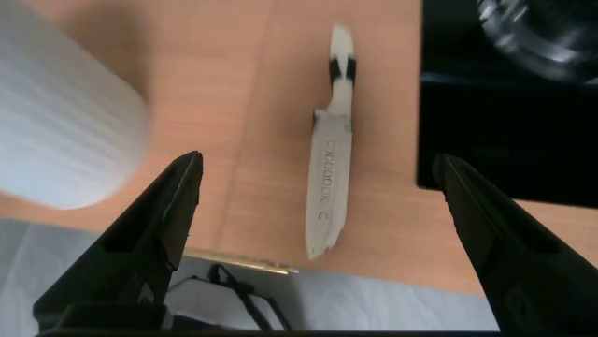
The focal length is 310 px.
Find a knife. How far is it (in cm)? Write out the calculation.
Position in the image: (329, 178)
Edges: (311, 140), (351, 144)
Size in the image = √((351 − 311)² + (144 − 140)²) = 40 px
True size ≈ 4.4 cm
Distance from the camera = focal length × true size ÷ size in the image = 310 × 4.4 ÷ 40 = 34.1 cm
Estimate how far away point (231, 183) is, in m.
0.334
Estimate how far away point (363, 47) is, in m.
0.375
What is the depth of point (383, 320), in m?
0.962
